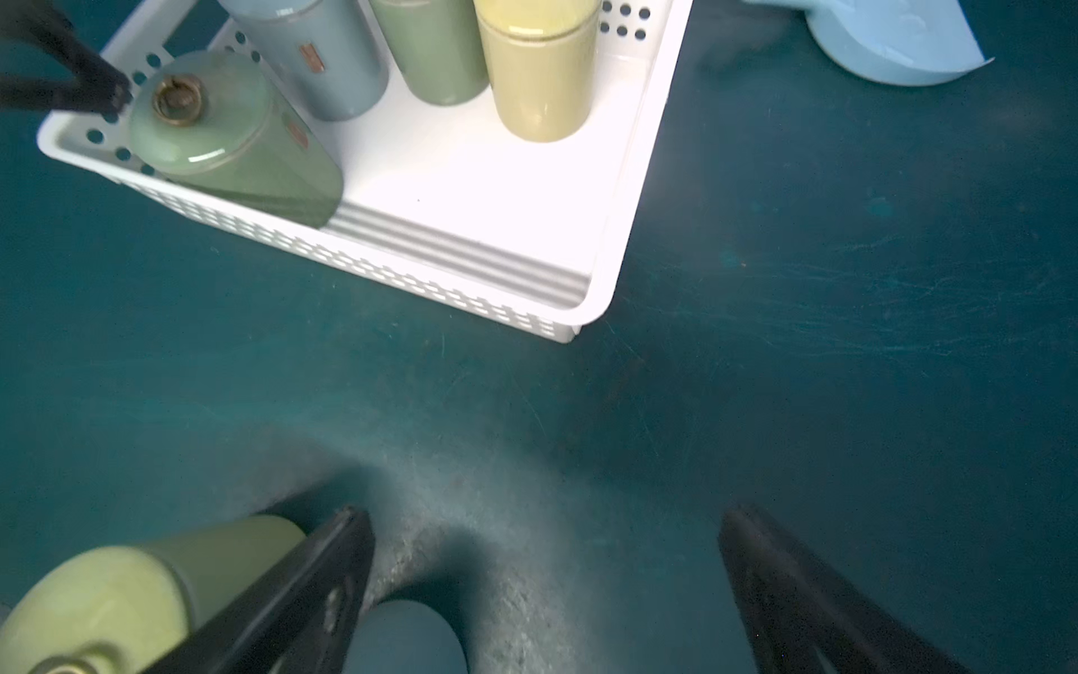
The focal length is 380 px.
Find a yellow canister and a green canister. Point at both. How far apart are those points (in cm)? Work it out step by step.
Yellow canister: pixel (537, 36), depth ≈ 22.3 cm
Green canister: pixel (219, 132), depth ≈ 20.5 cm
Difference in the image plane ≈ 18.4 cm
Depth difference = 22.3 − 20.5 = 1.8 cm
Distance = √(difference in the image plane² + depth difference²) = √(18.4² + 1.8²) = 18.5 cm
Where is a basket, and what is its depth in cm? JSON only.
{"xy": [488, 221], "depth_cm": 28.7}
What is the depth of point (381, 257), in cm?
20.8
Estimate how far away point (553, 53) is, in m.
0.233
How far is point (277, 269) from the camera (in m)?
0.281
